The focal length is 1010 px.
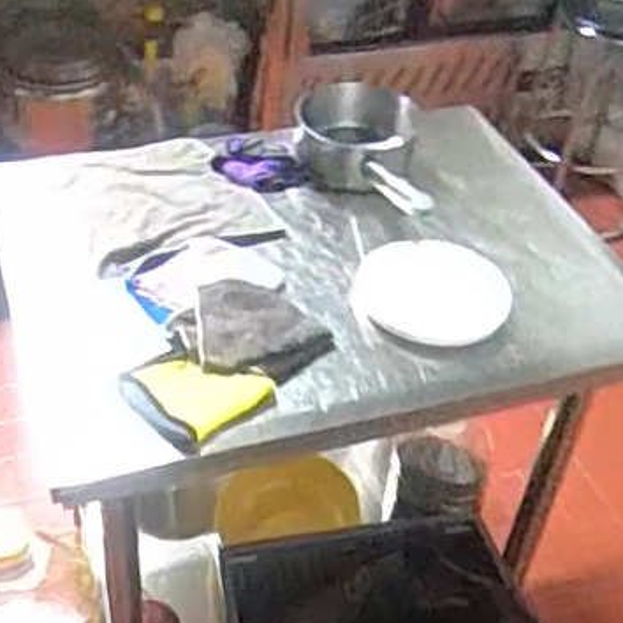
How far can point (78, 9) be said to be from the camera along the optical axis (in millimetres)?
1962

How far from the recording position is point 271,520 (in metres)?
1.503

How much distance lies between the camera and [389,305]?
3.701 feet

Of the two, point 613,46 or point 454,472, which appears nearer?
point 454,472

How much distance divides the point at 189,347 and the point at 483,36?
1.350m

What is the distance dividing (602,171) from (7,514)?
1.506 meters

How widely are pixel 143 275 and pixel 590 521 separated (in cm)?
94.2

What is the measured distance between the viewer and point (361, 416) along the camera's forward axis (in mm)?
1032

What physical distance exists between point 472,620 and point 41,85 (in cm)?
129.2

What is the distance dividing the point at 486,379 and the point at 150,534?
63.0 cm

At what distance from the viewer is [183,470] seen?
3.252 feet

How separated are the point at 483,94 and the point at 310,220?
1.077 m

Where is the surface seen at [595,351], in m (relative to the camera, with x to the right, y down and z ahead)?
(0.313, 0.042, 1.146)

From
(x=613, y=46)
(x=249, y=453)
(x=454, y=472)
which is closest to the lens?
(x=249, y=453)

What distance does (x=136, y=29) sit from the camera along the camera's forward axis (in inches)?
80.08

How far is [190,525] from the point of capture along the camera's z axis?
1503mm

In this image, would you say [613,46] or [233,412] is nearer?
[233,412]

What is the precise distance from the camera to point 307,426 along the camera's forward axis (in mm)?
1025

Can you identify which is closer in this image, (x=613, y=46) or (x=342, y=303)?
(x=342, y=303)

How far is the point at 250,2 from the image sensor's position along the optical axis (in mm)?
1943

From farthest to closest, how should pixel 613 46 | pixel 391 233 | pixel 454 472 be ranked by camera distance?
pixel 613 46, pixel 454 472, pixel 391 233

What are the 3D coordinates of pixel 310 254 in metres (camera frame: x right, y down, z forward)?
(-0.001, -0.068, 1.191)

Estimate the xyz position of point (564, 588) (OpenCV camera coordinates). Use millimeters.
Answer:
(389, 427, 1635)
